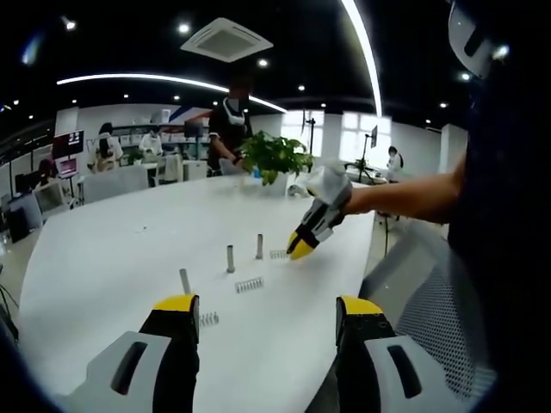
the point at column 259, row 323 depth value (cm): 23.4
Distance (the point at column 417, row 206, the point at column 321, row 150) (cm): 530.7
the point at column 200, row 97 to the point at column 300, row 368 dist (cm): 597.5
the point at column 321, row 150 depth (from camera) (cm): 508.8
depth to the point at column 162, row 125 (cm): 403.5
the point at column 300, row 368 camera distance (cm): 16.2
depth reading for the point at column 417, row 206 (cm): 27.1
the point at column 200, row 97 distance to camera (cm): 433.8
